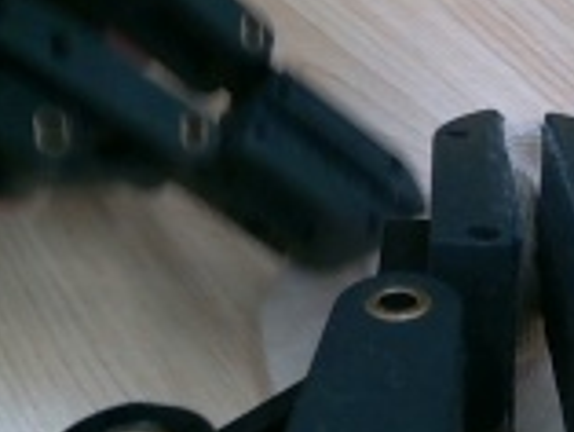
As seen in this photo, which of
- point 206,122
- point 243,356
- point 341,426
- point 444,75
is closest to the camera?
point 341,426

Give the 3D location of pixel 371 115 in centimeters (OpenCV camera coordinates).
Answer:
(2.2, -2.6, 20.4)

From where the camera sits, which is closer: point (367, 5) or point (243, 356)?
point (243, 356)

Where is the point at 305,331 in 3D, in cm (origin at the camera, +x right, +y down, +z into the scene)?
(0.4, 2.2, 15.9)

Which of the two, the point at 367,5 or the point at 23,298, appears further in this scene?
the point at 367,5

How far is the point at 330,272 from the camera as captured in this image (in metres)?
0.15

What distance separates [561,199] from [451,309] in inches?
0.92

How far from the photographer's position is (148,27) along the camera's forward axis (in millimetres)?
152

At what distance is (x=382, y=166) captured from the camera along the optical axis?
14.9cm

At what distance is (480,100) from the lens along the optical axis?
0.20 metres

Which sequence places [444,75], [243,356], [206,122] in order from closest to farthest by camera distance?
[206,122]
[243,356]
[444,75]

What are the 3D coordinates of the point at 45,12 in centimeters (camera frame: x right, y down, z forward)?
(-3.4, -3.0, 12.3)

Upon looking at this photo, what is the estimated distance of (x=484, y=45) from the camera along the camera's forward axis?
0.703 feet

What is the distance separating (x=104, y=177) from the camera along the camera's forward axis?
0.424ft

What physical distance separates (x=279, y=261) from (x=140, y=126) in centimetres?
6.2

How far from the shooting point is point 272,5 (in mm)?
231

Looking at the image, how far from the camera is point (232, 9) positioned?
0.15 m

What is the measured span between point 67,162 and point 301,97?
0.143ft

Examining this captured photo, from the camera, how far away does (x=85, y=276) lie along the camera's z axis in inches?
7.30

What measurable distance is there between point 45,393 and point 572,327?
123mm

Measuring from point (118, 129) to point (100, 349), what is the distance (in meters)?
0.06
